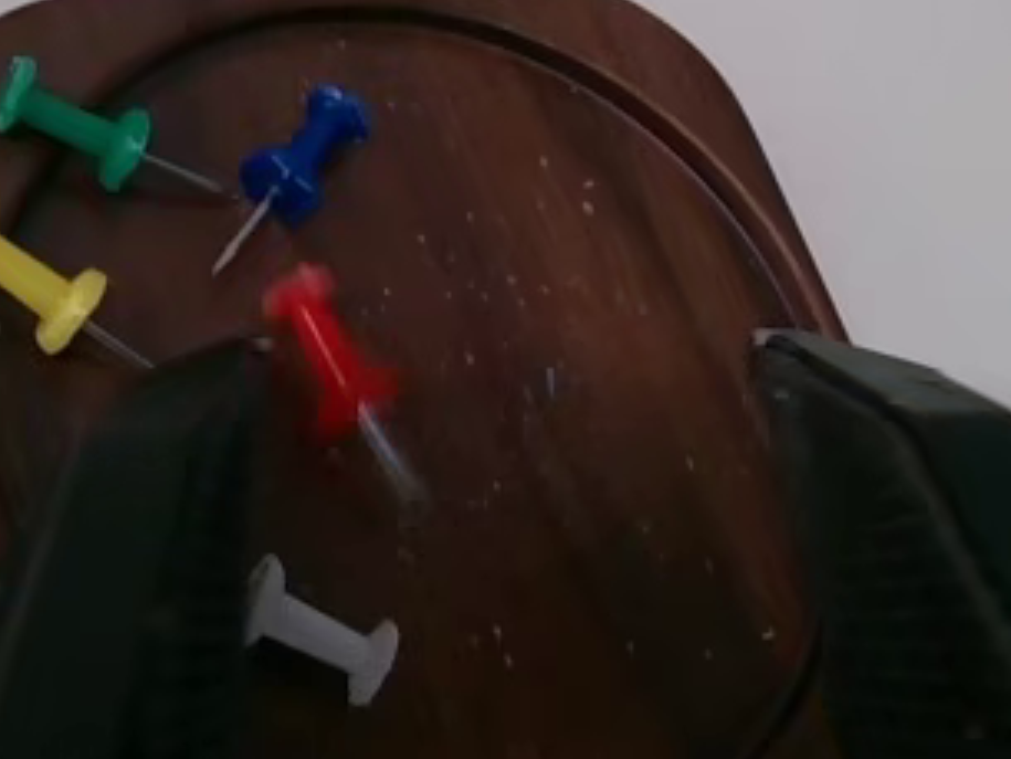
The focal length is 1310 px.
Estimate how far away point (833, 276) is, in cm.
17.4
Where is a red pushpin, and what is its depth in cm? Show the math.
Position in the image: (356, 392)
Edges: (297, 269), (384, 477)
Span in pixels = sqrt((384 - 297)^2 + (477 - 269)^2) = 225 px
Physical span: about 2.3 cm
Depth = focal length * physical span / span in pixels = 1310 * 2.3 / 225 = 13.4 cm
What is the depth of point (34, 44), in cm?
13.4
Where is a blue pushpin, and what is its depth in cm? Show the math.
Position in the image: (283, 177)
Edges: (230, 239), (361, 102)
Span in pixels = sqrt((361 - 230)^2 + (239 - 102)^2) = 190 px
Physical span: about 2.1 cm
Depth = focal length * physical span / span in pixels = 1310 * 2.1 / 190 = 14.5 cm
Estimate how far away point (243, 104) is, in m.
0.141
